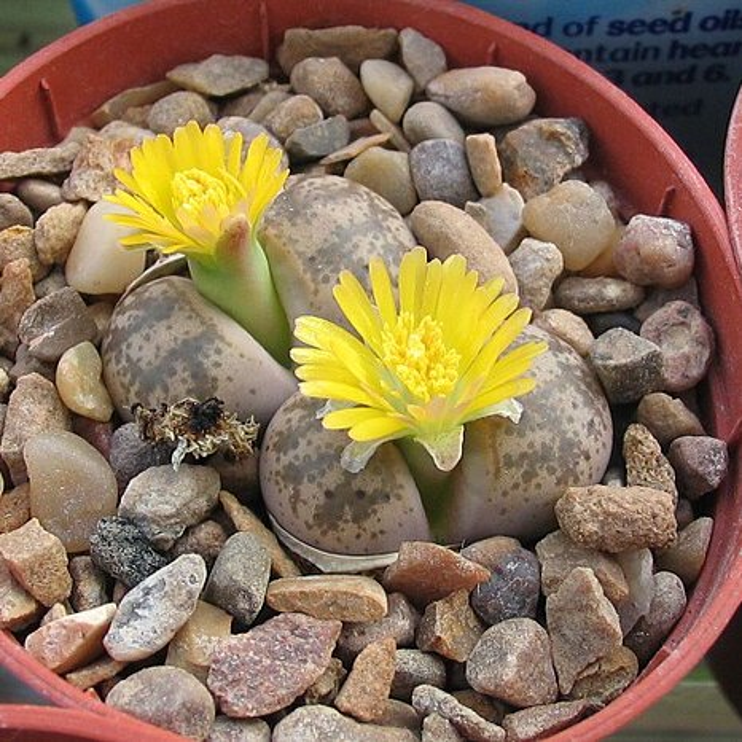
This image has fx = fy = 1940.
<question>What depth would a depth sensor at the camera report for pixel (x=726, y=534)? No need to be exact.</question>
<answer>7 inches</answer>
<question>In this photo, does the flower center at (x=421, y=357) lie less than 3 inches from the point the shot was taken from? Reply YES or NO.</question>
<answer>NO</answer>
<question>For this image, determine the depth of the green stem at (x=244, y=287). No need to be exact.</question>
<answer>8 inches</answer>
